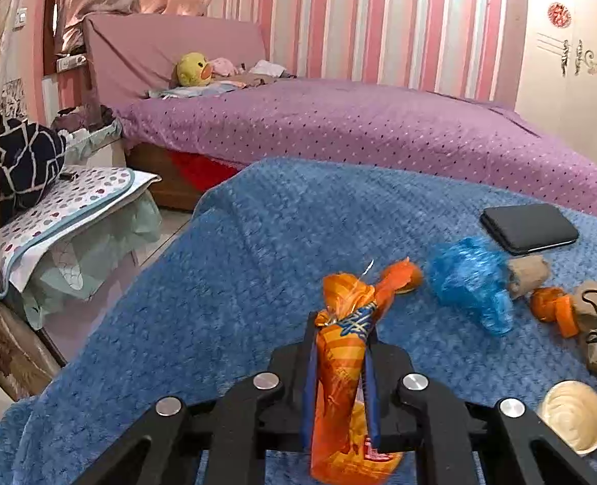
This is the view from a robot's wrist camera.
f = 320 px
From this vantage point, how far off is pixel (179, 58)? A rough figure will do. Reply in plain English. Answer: Close to 1.6 metres.
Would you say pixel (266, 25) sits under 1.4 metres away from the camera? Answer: no
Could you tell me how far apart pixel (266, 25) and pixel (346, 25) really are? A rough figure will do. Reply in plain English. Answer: ~0.8 metres
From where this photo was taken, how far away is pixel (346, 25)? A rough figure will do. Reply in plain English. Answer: Estimated at 2.3 metres.
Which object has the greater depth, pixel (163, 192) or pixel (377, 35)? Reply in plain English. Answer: Pixel (377, 35) sits farther back.
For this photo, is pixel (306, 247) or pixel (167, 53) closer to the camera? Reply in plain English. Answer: Pixel (306, 247), by the look of it.
